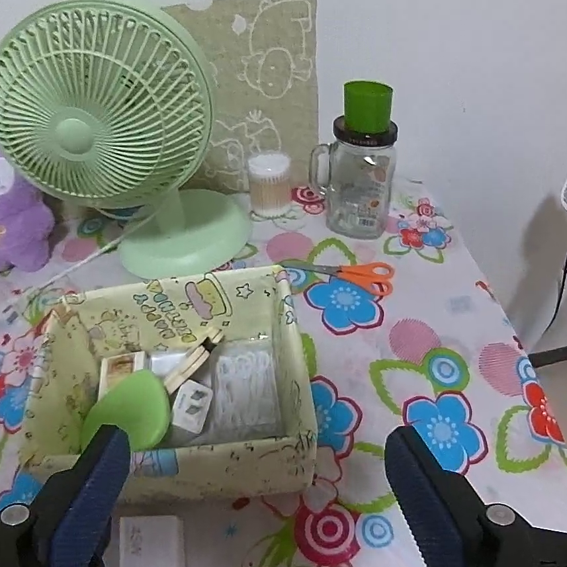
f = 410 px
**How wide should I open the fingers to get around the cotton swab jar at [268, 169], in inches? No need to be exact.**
Somewhere near 2in.

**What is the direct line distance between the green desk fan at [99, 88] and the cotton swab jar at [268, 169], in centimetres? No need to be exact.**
Approximately 26cm.

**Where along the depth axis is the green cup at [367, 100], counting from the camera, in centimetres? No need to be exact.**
About 36cm.

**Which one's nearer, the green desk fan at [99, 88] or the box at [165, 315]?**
Looks like the green desk fan.

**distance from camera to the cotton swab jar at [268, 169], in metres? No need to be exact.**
0.48m from the camera.

